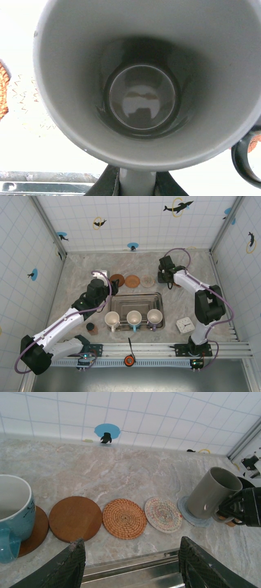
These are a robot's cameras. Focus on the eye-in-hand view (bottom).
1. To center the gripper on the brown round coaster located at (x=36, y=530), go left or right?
left
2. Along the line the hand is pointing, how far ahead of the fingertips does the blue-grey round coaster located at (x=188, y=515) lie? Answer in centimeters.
28.7
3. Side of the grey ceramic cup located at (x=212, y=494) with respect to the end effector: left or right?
right
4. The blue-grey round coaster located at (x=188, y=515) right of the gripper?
Yes.
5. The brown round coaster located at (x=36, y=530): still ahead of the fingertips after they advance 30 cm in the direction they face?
No.
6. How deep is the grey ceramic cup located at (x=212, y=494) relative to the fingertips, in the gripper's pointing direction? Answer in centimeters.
24.8
